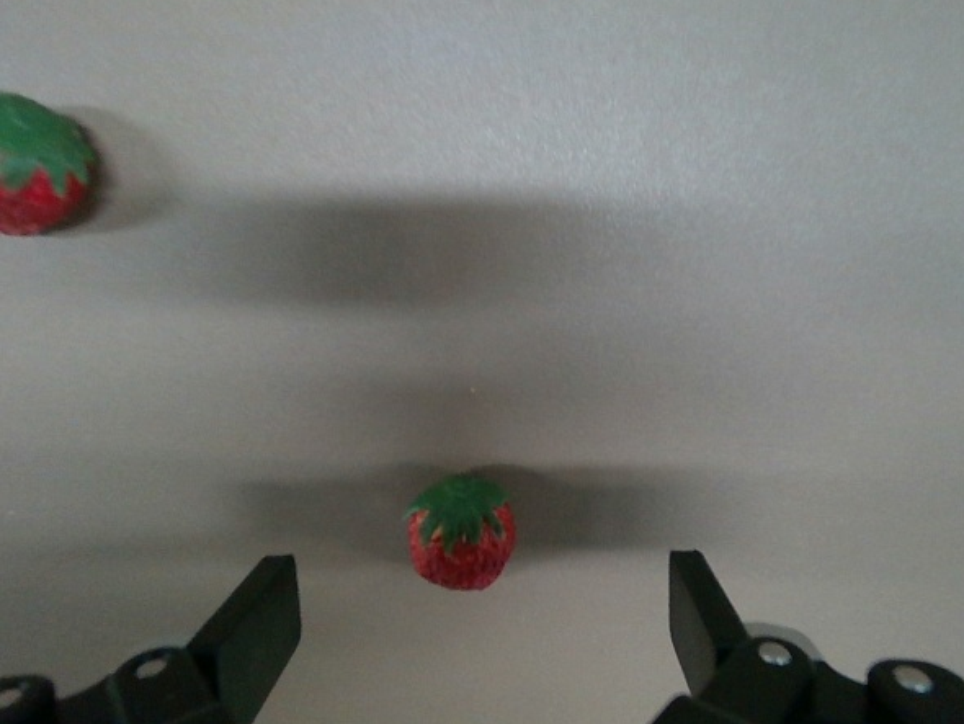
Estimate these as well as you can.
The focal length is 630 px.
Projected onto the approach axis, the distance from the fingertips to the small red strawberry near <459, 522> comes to 0.6 in.
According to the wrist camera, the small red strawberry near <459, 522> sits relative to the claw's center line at 0.2 in up.
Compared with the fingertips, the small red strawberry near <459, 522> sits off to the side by 0.3 in left.
